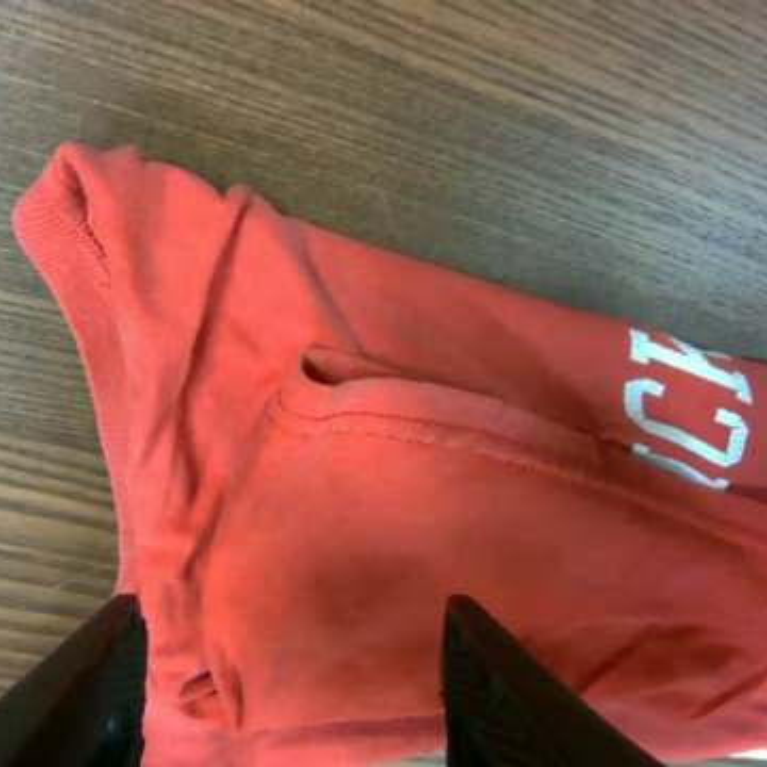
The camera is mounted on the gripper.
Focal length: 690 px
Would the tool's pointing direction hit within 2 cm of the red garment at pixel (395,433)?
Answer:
No.
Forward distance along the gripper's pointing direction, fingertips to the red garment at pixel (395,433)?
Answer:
The forward distance from the fingertips along the approach axis to the red garment at pixel (395,433) is 0.086 m.
